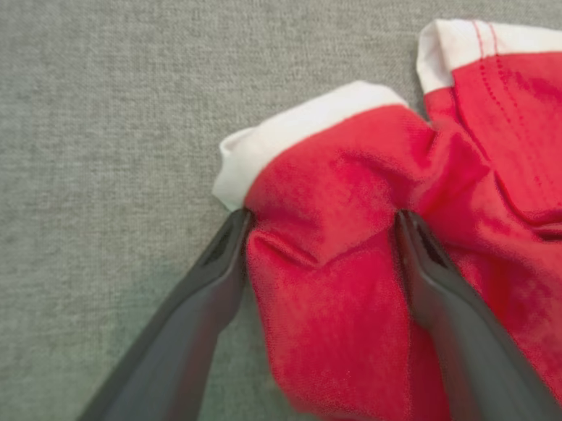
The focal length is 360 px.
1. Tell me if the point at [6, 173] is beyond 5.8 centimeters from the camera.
Yes
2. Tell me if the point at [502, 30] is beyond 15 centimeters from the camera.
No
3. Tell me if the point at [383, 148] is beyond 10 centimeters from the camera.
No
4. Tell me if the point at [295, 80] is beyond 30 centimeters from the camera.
No
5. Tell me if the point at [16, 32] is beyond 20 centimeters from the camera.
No
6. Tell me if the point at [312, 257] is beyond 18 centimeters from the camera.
No
